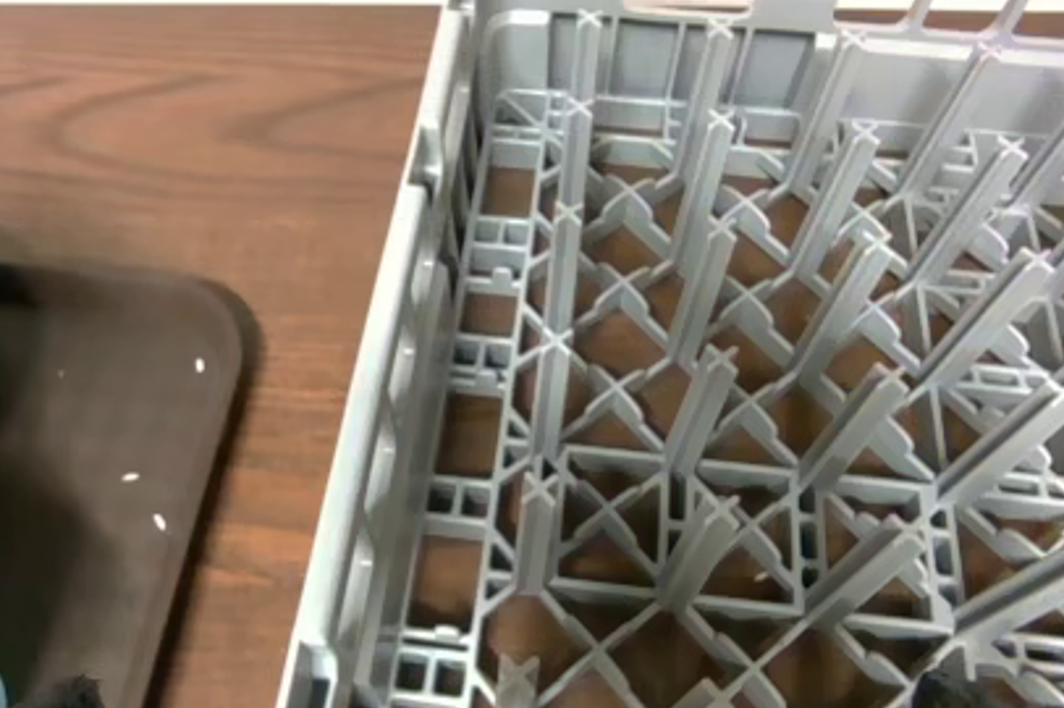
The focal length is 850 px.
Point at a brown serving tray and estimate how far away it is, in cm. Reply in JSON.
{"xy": [40, 559], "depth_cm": 33.4}
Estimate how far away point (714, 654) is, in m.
0.30
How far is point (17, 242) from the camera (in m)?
0.41
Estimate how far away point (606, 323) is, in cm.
37.4
